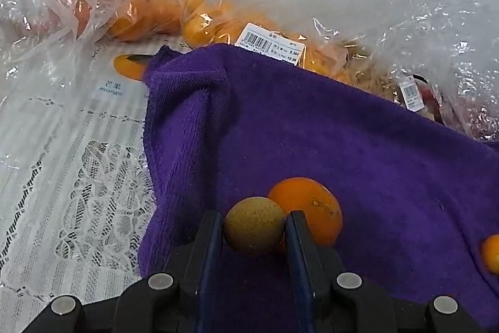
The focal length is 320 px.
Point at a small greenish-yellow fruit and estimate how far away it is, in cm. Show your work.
Pixel: (253, 224)
Edges: (254, 196), (254, 254)
Span in pixels = 254 - 196 = 58 px
Real span ≈ 2.2 cm
Depth = focal length × real span / span in pixels = 320 × 2.2 / 58 = 12.1 cm
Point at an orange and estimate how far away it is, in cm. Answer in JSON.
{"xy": [498, 248], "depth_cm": 18.3}
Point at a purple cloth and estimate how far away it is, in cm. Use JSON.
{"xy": [236, 120], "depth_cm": 22.1}
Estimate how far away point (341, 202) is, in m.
0.20
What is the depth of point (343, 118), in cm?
25.5
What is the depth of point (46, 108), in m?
0.18
